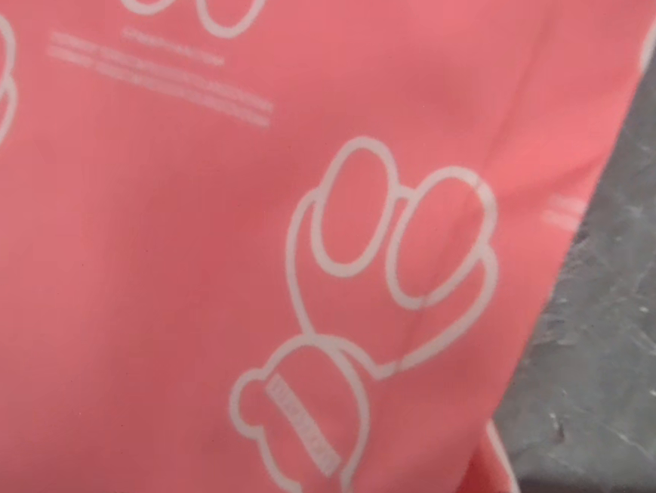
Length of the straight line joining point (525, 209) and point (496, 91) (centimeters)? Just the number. 2.0
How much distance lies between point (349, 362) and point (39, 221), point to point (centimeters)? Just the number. 6.9
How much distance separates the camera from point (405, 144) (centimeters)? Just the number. 9.6
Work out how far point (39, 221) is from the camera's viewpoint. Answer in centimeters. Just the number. 10.2
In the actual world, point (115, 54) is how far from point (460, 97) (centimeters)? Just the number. 6.9
